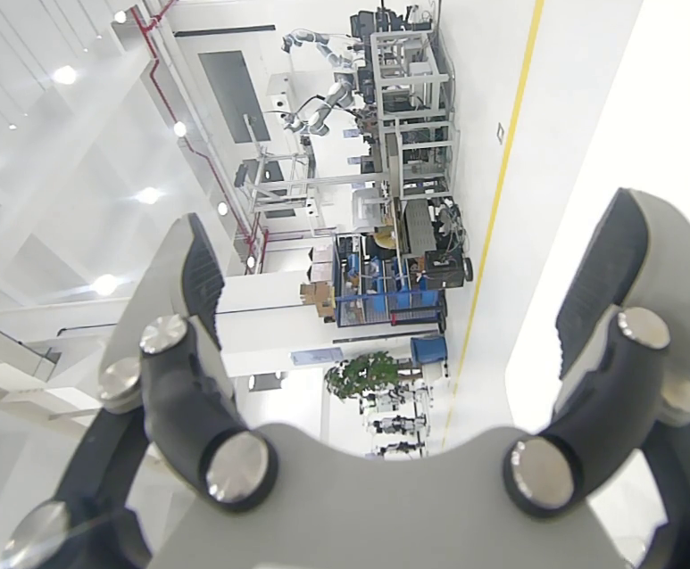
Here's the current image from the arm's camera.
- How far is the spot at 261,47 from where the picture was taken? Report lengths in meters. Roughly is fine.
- 6.0 m
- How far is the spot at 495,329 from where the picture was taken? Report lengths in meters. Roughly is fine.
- 3.4 m
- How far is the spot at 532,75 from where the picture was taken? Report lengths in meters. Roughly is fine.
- 1.9 m
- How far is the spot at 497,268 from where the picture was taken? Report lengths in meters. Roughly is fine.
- 3.1 m
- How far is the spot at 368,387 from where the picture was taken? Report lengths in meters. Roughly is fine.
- 6.6 m
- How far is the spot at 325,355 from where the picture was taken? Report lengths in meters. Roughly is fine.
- 6.6 m
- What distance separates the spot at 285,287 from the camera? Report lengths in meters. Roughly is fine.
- 6.8 m
